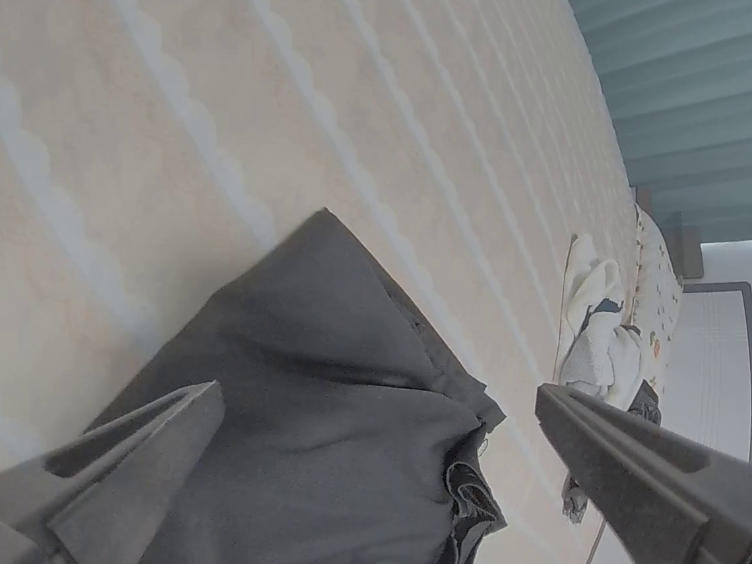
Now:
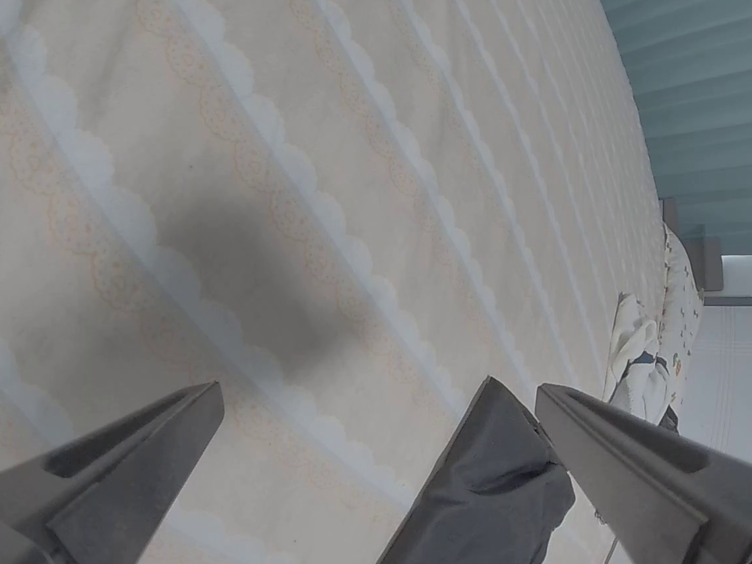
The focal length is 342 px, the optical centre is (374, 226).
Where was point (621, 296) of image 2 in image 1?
[574, 237]
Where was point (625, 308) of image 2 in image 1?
[579, 247]
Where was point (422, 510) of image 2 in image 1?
[168, 356]
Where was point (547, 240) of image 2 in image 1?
[439, 96]
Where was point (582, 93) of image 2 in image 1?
[511, 7]
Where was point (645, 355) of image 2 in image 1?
[607, 303]
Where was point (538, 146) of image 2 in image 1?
[428, 4]
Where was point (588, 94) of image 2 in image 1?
[520, 13]
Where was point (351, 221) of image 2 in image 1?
out of view
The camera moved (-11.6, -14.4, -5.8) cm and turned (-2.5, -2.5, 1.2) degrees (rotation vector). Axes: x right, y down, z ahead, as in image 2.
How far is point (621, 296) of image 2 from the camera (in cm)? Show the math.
Same point in image 1: (574, 237)
Lens distortion: too large to triangulate
Depth ≈ 56.6 cm
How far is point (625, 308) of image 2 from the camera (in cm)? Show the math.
Same point in image 1: (579, 247)
Lens distortion: too large to triangulate
Depth ≈ 52.7 cm
